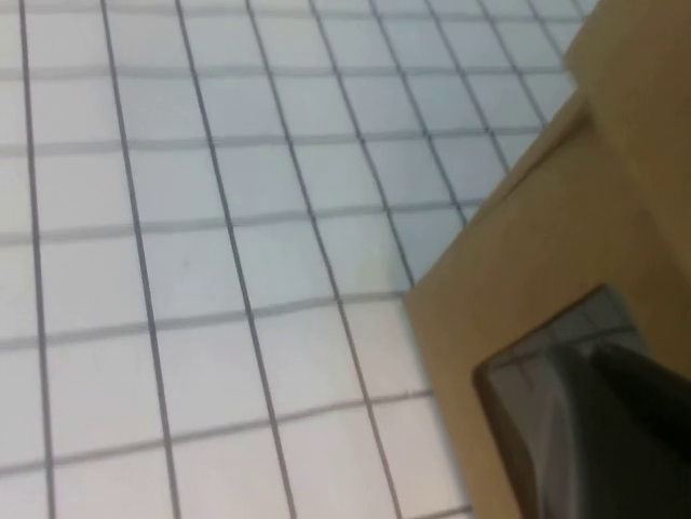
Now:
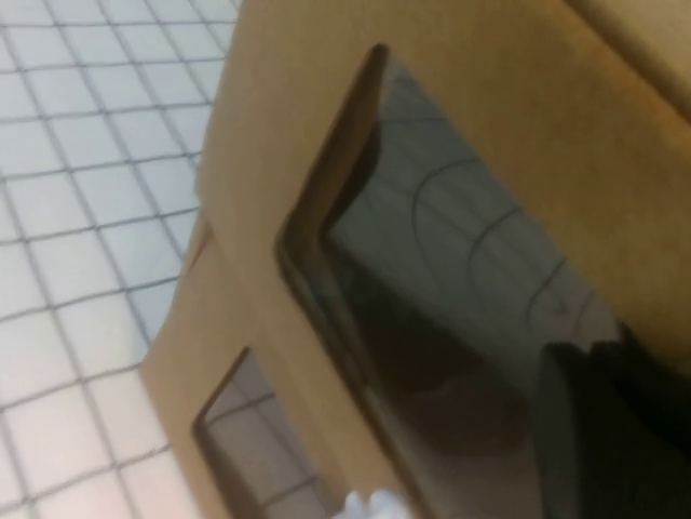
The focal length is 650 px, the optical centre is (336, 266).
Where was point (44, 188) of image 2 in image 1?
[312, 88]
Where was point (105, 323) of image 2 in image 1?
[364, 243]
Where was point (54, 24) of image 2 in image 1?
out of view
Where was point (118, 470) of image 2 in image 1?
[369, 407]
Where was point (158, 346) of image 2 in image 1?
[442, 276]
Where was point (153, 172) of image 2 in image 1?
[422, 86]
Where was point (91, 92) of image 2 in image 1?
out of view
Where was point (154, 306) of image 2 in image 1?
[416, 233]
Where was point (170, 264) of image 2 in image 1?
[434, 189]
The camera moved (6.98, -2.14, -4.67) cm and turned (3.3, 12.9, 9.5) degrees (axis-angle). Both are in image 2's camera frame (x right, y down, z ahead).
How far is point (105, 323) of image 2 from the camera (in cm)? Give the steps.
Match in image 1: (364, 243)
Lens distortion: small
With the camera's turn undone = (364, 243) rotated by (-3.3, -12.9, -9.5) degrees = (216, 288)
Parallax in x = 216 − 105 = 111 px
Pixels from centre = 216 − 336 = -120 px
Depth = (focal length × move right − pixels from centre × move ahead) / parallax = (650 × 6.98 − (-120) × (-4.67)) / 111 = (4537 − 560.4) / 111 = 3976.6 / 111 = 35.8 cm
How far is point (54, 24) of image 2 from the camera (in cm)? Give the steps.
Match in image 1: out of view, so can't triangulate
Depth by eye ≈ 50.2 cm
